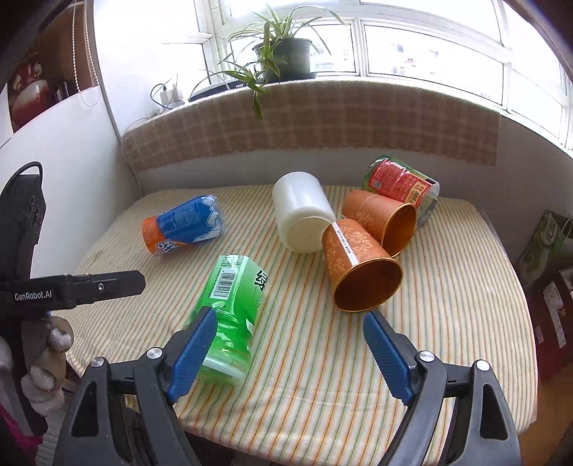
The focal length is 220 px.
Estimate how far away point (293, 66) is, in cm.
38.7
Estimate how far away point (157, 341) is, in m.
0.214
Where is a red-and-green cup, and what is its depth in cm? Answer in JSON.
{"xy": [401, 186], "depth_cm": 25.3}
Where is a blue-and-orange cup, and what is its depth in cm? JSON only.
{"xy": [183, 229], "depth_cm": 29.1}
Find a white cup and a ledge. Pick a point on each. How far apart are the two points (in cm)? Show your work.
White cup: pixel (304, 212), depth ≈ 23.8 cm
Ledge: pixel (322, 122), depth ≈ 35.5 cm
Difference across the image ≈ 19.8 cm
Depth difference = 35.5 − 23.8 = 11.7 cm
Straight-line distance = √(difference across the image² + depth difference²) = √(19.8² + 11.7²) = 23.0 cm
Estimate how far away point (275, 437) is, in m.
0.137
